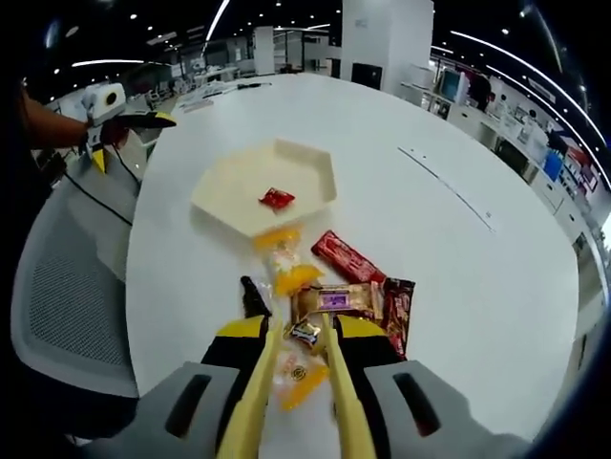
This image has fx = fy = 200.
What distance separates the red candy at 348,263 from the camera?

In this image, the depth of the red candy at 348,263 is roughly 20.6 cm.

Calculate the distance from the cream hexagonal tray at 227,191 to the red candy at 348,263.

The distance from the cream hexagonal tray at 227,191 to the red candy at 348,263 is 20.9 cm.

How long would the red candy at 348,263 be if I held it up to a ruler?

Along its longest axis, the red candy at 348,263 measures 7.2 cm.

